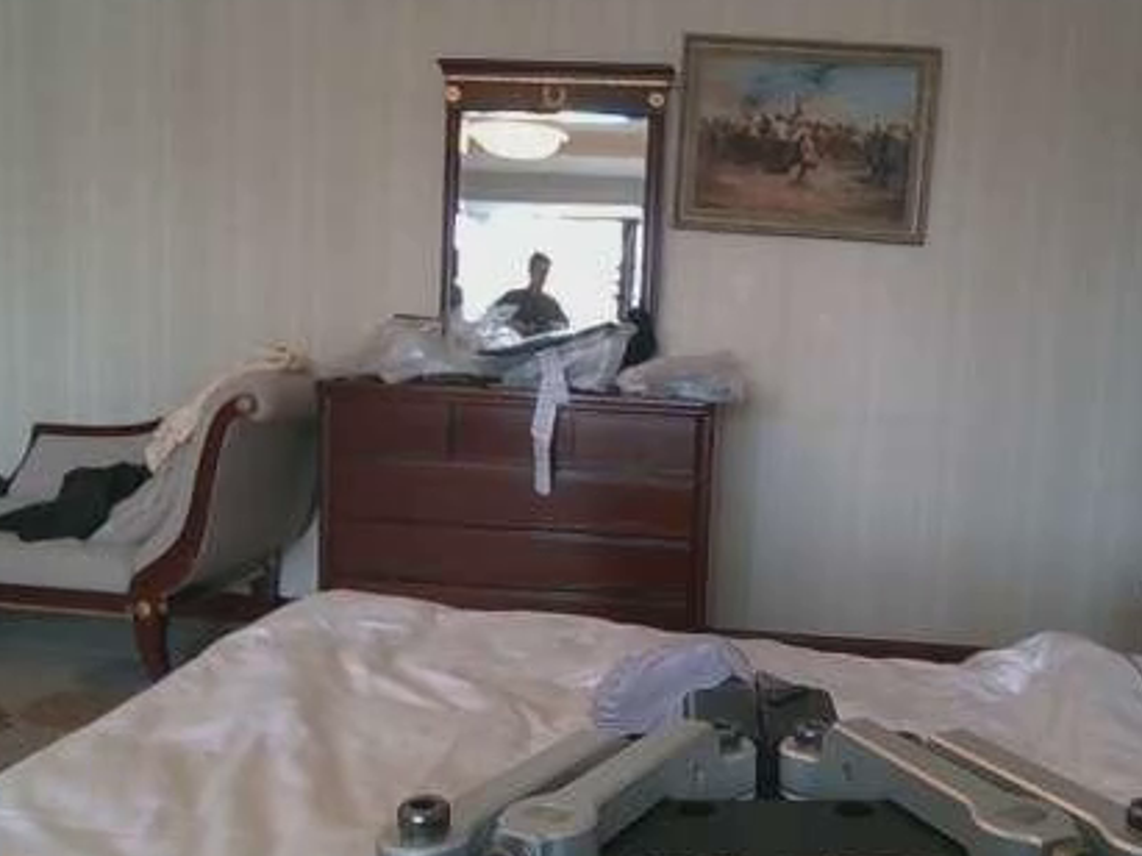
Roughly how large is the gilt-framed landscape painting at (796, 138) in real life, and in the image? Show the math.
True size ~ 78.9 cm
Edge pixels: (682, 132), (929, 146)
Size in the image = sqrt((929 - 682)**2 + (146 - 132)**2) = 247 px
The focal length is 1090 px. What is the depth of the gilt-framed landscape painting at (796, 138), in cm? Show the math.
Distance = focal length * true size / size in the image = 1090 * 78.9 / 247 = 348.2 cm
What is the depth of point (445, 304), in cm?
359.1
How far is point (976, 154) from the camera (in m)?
3.457
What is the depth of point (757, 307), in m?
3.564
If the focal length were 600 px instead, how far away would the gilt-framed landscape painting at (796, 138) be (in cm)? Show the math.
Distance = focal length * true size / size in the image = 600 * 78.9 / 247 = 191.7 cm
